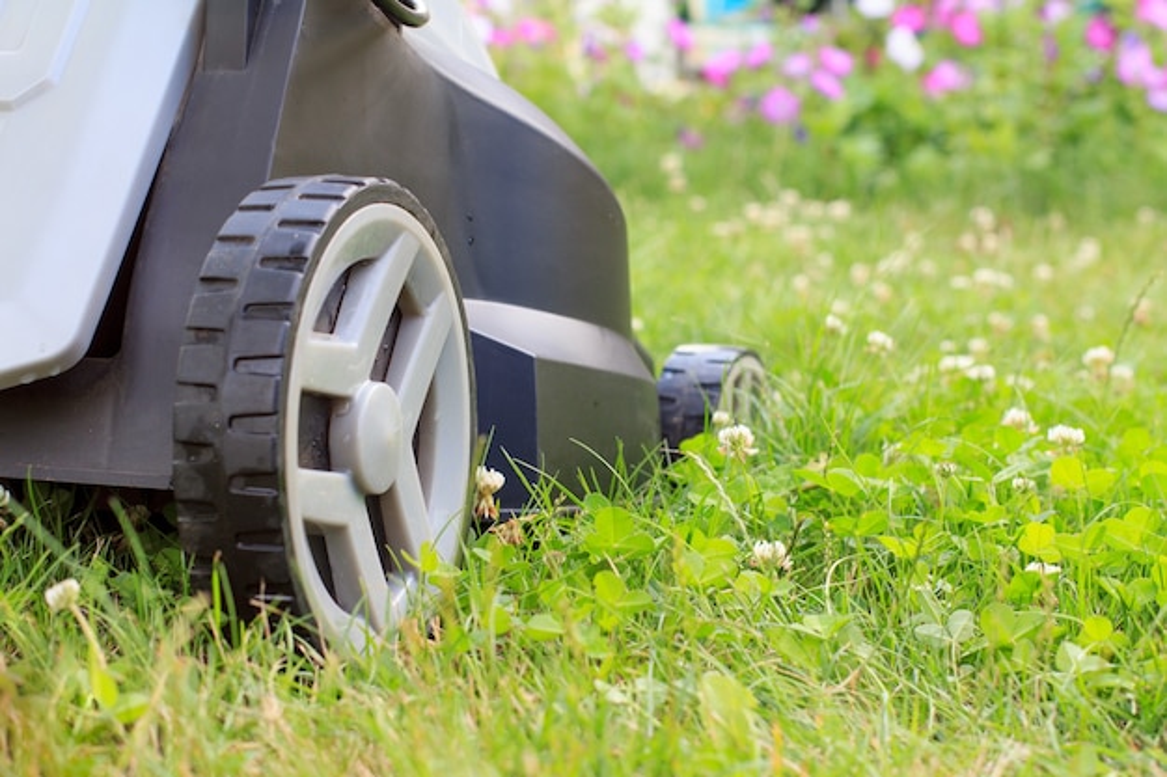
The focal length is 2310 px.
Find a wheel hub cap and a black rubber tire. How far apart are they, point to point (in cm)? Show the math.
Wheel hub cap: pixel (370, 436), depth: about 91.7 cm
Black rubber tire: pixel (260, 382), depth: about 85.6 cm
Difference across the image: about 4.1 cm
Depth difference = 91.7 - 85.6 = 6.1 cm
Distance = sqrt(difference across the image^2 + depth difference^2) = sqrt(4.1^2 + 6.1^2) = 7.3 cm
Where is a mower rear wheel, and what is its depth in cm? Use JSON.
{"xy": [323, 405], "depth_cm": 91.9}
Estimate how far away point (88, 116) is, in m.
0.950
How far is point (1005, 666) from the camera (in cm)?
94.4
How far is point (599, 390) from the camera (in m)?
1.157
